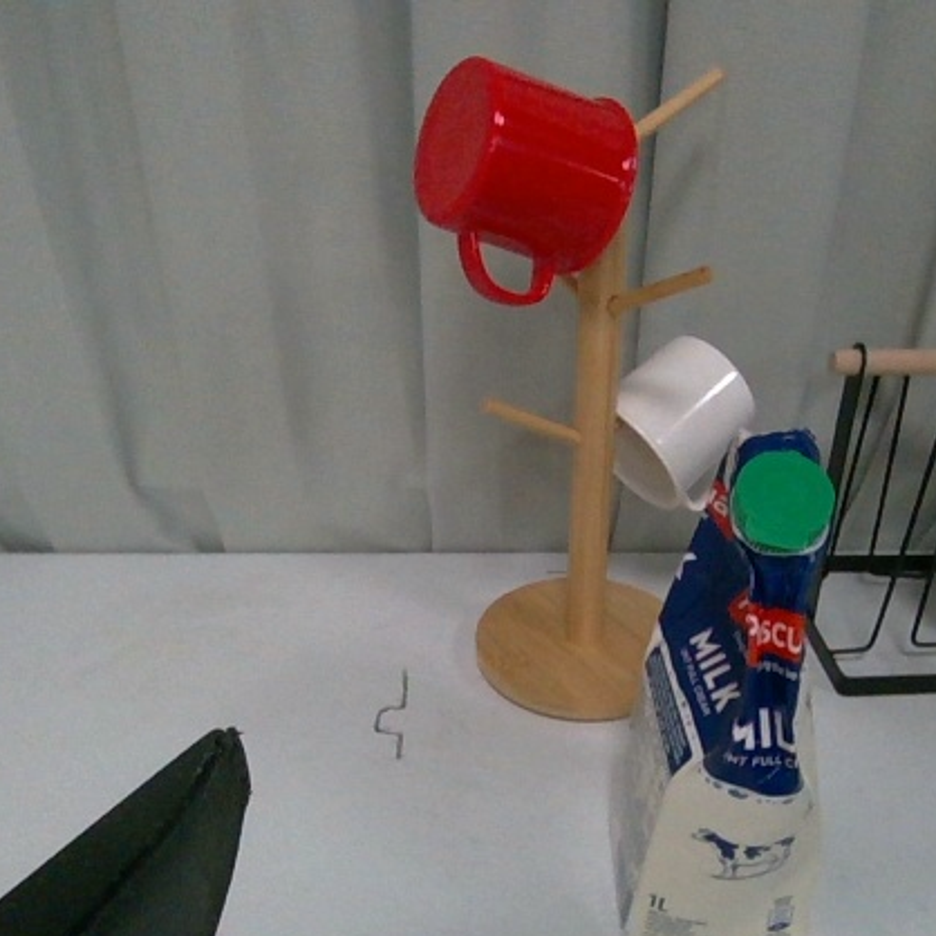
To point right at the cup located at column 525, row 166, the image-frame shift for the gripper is up.
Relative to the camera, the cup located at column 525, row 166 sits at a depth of thirty-four centimetres.
